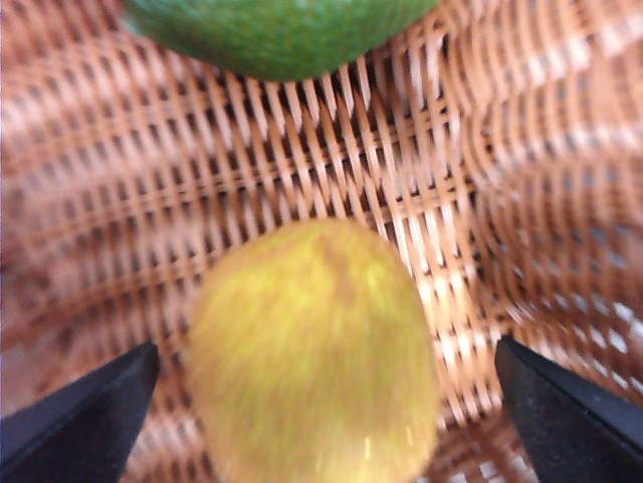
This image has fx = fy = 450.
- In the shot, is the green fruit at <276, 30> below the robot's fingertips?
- no
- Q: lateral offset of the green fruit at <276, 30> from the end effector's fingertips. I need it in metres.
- 0.011 m to the left
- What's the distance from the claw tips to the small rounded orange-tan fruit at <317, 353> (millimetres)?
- 34 mm
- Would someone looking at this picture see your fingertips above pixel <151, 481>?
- yes
